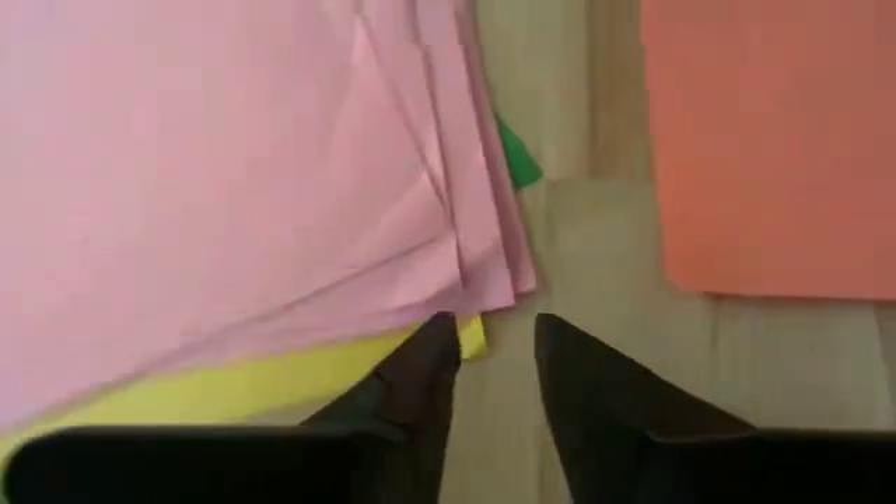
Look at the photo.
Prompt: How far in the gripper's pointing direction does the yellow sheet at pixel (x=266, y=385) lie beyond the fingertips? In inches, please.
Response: 1.0

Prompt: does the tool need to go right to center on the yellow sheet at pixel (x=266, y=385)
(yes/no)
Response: no

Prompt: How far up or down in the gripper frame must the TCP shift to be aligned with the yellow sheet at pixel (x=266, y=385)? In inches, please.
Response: down: 1.3

